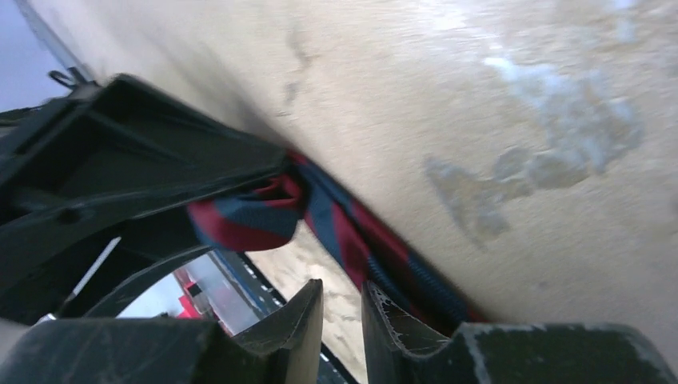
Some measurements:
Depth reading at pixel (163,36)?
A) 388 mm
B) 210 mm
B
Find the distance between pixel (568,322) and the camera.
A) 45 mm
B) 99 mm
B
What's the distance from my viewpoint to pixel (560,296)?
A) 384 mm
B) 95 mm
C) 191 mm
B
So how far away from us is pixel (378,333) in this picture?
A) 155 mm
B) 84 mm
B
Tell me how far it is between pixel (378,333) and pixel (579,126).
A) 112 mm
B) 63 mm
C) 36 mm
B
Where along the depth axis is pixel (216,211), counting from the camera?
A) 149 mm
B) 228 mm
A
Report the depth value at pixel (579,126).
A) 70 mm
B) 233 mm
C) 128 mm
A
